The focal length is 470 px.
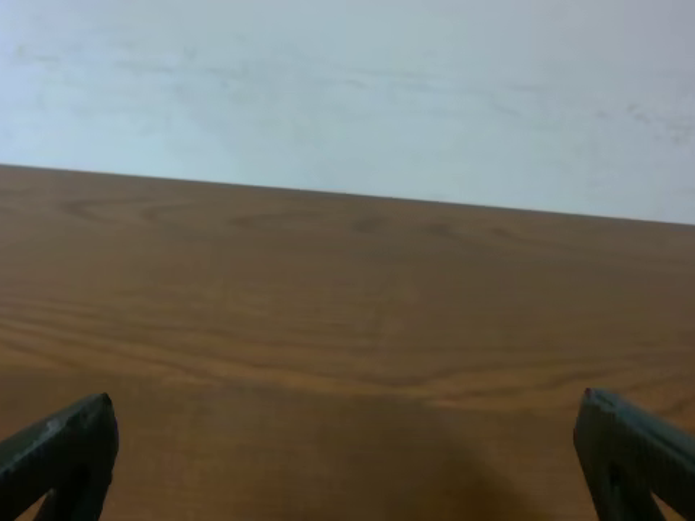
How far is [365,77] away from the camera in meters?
0.531

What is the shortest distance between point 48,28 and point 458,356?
1.875 feet

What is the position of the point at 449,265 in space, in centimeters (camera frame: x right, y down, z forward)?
(10.3, 0.5, 47.6)

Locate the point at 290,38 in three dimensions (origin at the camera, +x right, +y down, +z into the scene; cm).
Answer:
(-6.3, -24.6, 51.6)

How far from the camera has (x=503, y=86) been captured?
528 mm

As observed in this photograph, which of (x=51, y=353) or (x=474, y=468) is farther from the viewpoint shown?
(x=51, y=353)

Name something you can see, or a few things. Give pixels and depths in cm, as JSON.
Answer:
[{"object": "plain white wall", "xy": [346, 87], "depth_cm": 53.8}]

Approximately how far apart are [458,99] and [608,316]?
0.282 m

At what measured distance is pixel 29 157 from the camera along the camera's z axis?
60.6cm

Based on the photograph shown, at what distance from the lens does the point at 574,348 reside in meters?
0.383

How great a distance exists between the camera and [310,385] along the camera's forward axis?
0.326 meters

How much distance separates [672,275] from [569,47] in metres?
0.268

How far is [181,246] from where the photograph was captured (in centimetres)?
46.5

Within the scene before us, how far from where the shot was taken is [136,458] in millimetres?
267

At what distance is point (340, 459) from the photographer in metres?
0.279

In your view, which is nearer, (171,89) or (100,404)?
(100,404)

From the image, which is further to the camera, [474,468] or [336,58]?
[336,58]

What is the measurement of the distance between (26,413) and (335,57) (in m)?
0.440
